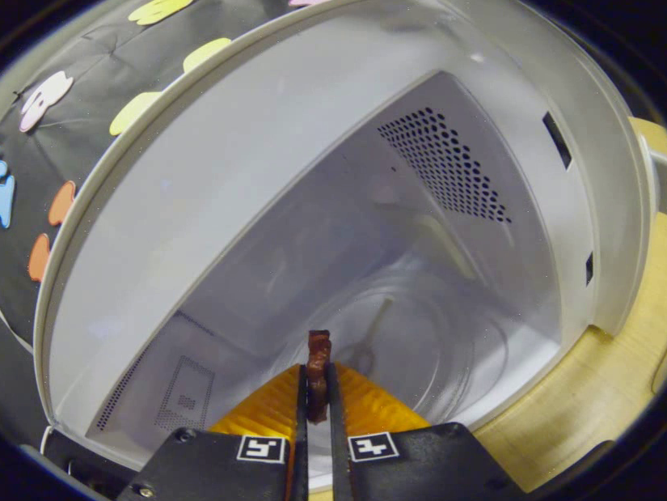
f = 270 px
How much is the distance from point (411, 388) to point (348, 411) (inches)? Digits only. 4.9
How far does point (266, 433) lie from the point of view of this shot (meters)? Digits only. 0.063
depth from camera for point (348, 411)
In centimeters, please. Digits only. 8.0
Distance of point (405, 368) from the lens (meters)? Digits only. 0.193
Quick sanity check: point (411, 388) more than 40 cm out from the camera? Nope.
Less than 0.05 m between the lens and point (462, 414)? Nope.
